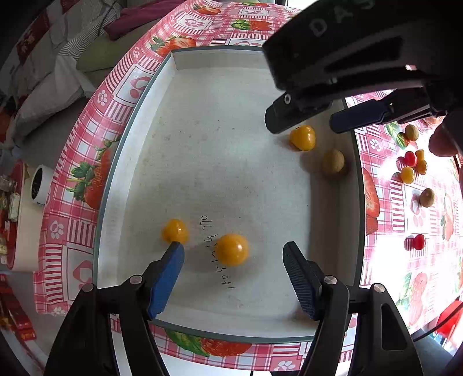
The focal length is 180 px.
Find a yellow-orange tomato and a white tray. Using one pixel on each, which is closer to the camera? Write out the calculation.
Yellow-orange tomato: at (232, 248), depth ≈ 11.9 cm
White tray: at (198, 157), depth ≈ 16.0 cm
Comparison: 11.9 < 16.0
Closer to the camera: yellow-orange tomato
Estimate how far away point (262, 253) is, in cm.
13.7
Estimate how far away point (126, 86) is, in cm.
16.9
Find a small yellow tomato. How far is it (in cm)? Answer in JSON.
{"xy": [303, 136], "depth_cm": 14.0}
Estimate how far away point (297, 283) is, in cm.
8.7
